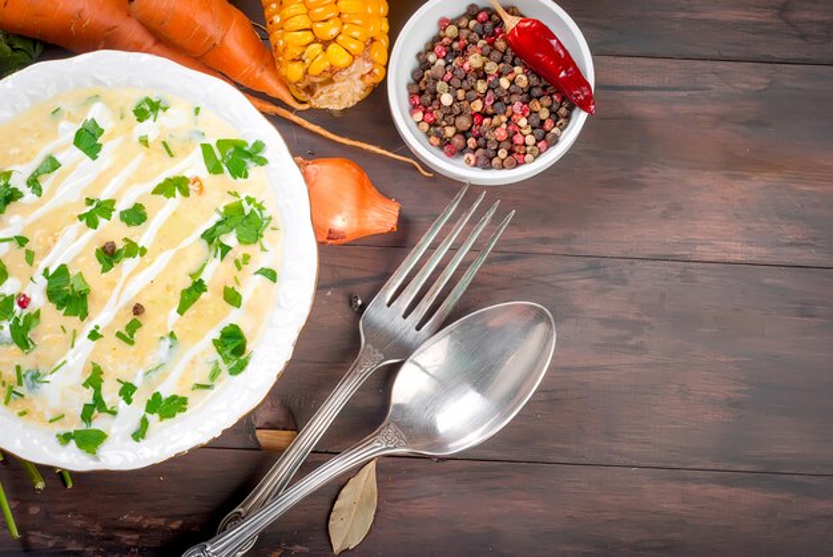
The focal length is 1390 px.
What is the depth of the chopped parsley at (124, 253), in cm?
59.5
